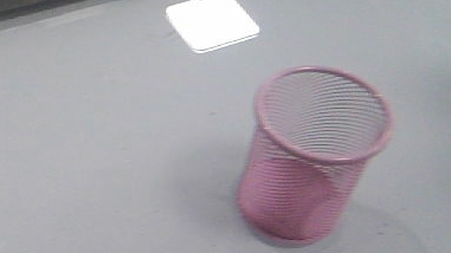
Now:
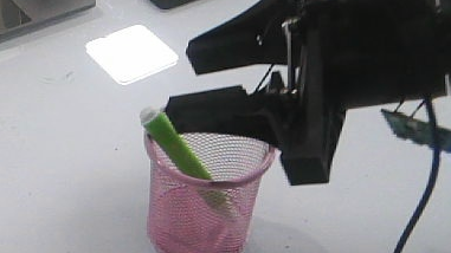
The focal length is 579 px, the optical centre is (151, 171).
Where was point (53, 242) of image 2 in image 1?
[143, 198]
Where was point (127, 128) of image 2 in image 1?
[226, 93]
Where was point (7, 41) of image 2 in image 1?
out of view
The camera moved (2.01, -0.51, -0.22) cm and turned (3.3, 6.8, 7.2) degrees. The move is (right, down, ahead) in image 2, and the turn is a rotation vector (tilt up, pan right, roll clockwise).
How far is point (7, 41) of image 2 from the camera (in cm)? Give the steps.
Same point in image 1: out of view, so can't triangulate
Depth by eye ≈ 62.3 cm
